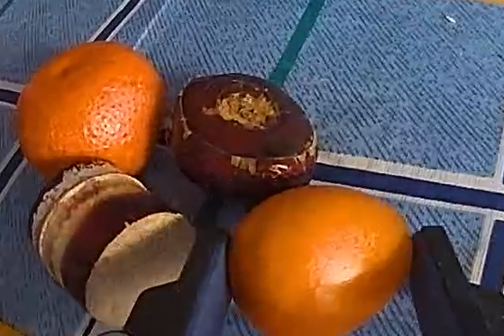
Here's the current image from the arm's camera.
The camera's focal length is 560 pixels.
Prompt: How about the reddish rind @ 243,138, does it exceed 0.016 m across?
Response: yes

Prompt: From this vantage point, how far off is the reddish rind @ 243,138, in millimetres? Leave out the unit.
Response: 132

